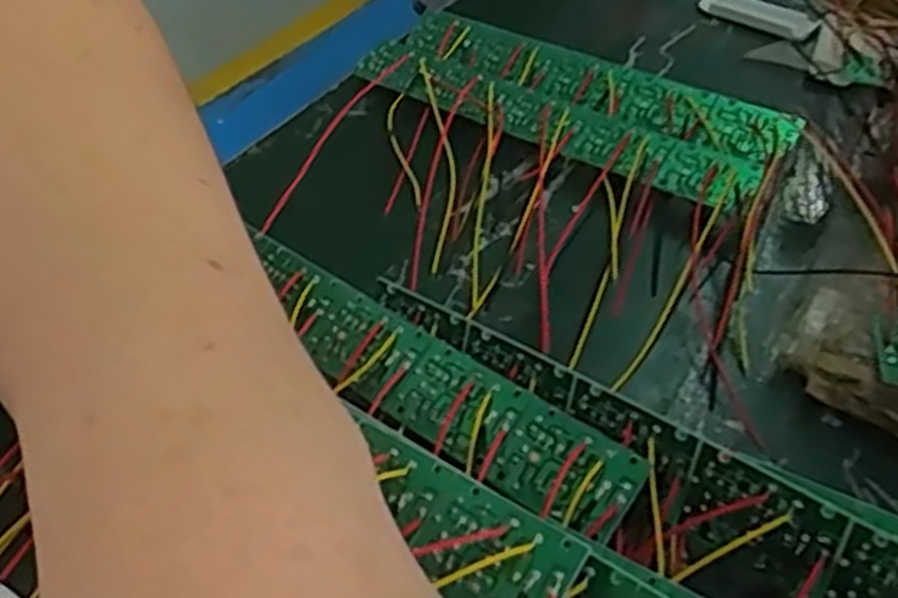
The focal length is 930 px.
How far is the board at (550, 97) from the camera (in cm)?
39.1
